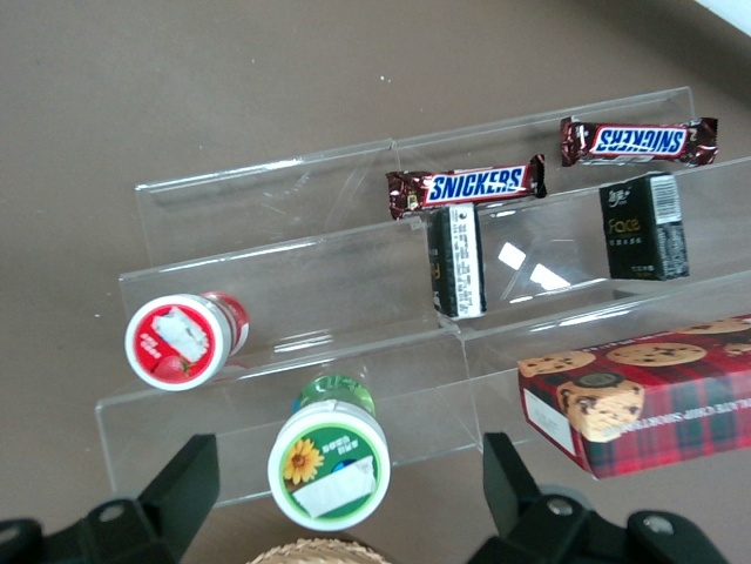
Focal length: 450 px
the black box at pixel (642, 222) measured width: 2.1 inches
